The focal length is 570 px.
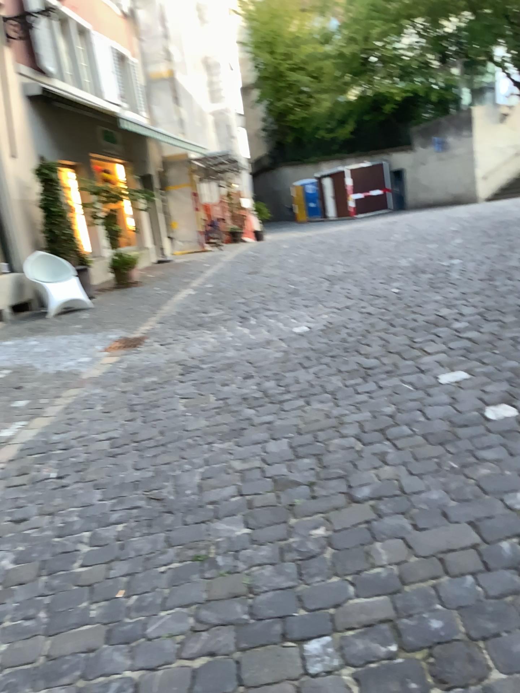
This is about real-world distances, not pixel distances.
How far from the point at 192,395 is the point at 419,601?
2379mm

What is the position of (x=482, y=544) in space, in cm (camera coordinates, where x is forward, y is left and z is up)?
(184, -71, -66)

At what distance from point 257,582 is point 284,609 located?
6.7 inches

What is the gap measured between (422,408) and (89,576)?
1725mm

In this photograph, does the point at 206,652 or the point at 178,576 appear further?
the point at 178,576

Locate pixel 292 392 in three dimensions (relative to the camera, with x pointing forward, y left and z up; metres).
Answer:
(3.49, -0.20, -0.33)

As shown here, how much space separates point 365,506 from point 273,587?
50cm

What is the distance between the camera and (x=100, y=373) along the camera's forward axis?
4.77 meters

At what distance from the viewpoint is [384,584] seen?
177 cm

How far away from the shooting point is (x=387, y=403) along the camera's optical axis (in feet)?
10.0

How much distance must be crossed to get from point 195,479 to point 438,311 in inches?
103

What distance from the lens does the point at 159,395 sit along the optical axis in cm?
397

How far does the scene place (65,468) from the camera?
123 inches

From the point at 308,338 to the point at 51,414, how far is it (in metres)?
2.00

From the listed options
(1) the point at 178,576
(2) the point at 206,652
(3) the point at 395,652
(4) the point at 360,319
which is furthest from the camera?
(4) the point at 360,319

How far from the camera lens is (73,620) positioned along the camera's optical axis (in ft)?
6.35

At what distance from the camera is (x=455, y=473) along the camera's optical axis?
89.2 inches

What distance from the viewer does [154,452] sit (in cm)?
309

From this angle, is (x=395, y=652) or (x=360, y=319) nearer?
(x=395, y=652)

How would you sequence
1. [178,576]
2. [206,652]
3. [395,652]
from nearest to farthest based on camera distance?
1. [395,652]
2. [206,652]
3. [178,576]

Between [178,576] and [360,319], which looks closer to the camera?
[178,576]

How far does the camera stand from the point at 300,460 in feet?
8.72

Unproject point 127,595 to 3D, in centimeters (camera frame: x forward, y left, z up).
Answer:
(199, 46, -89)
